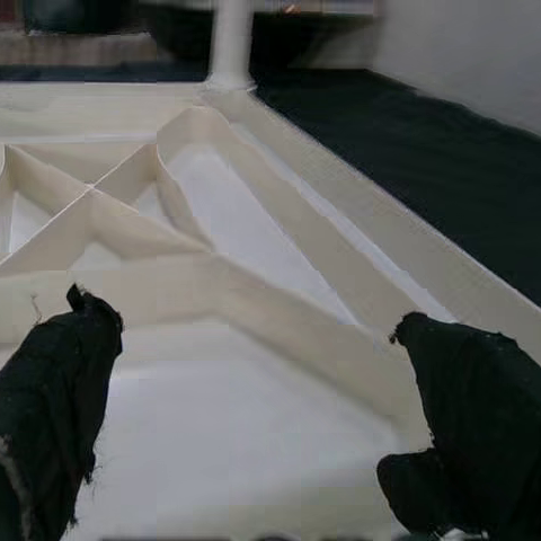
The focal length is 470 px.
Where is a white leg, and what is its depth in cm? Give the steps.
Pixel: (232, 19)
Edge pixels: (212, 45), (250, 45)
Size in pixels = 250 - 212 = 38 px
True size ≈ 3.9 cm
Depth = focal length * true size / size in pixels = 470 * 3.9 / 38 = 48.2 cm
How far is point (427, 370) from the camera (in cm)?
9.1
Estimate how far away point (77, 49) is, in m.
0.93
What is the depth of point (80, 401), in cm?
7.7
